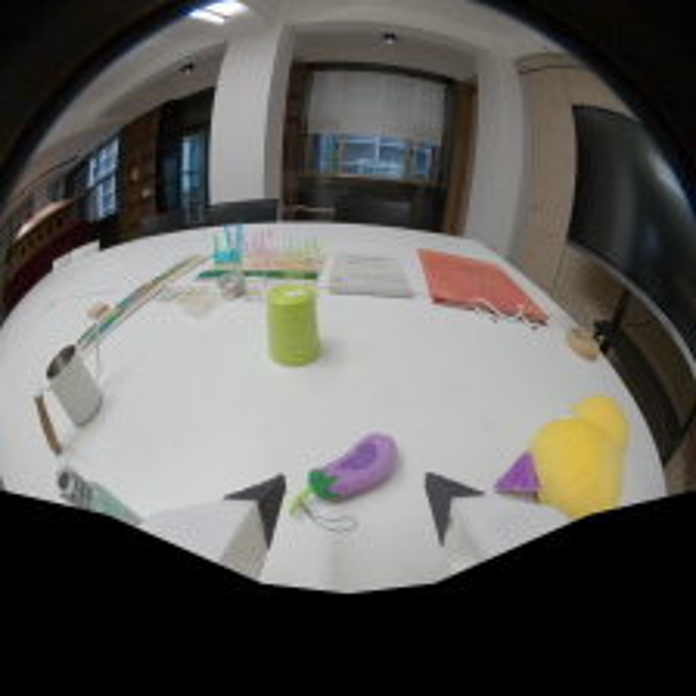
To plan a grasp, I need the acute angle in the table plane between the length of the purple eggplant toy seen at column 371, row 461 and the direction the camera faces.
56 deg
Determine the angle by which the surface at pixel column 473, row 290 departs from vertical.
88 deg
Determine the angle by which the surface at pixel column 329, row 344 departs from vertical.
90 deg
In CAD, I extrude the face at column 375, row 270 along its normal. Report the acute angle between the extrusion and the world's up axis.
1 deg
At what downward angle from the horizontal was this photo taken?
37 deg
